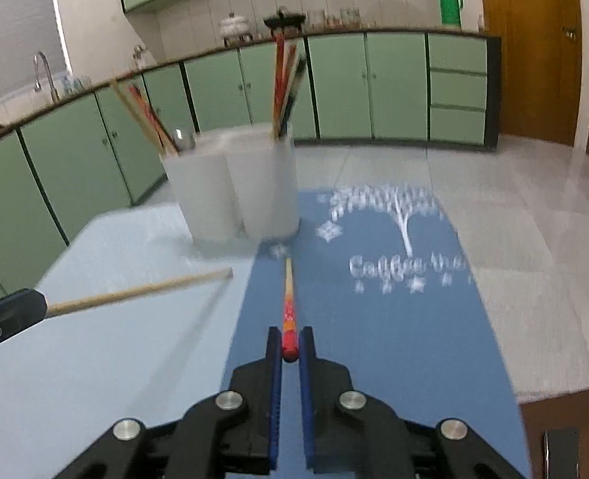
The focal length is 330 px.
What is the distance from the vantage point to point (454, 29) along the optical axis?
1449mm

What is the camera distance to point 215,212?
0.384 metres

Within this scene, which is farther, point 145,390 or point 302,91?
point 302,91

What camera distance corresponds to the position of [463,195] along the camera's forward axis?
1.425 meters

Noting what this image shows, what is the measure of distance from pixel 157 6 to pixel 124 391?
3.021 meters

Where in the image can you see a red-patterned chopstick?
(288, 293)

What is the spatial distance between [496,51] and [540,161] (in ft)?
2.578

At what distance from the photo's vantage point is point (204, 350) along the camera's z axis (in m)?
0.268

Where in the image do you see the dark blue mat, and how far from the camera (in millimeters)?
[395, 336], 253 millimeters

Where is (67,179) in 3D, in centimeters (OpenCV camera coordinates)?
(-111.9, -31.5, 131.8)

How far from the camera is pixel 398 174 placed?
166.4 centimetres

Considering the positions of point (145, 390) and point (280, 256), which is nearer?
point (145, 390)

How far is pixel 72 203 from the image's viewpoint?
4.483 feet

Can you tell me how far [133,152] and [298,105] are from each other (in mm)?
1094

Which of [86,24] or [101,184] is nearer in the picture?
[101,184]

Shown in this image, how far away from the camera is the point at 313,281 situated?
324mm

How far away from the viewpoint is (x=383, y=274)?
318 mm

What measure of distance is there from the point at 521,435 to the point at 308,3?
2.701 meters

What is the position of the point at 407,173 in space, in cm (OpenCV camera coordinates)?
(61.1, -36.1, 167.2)
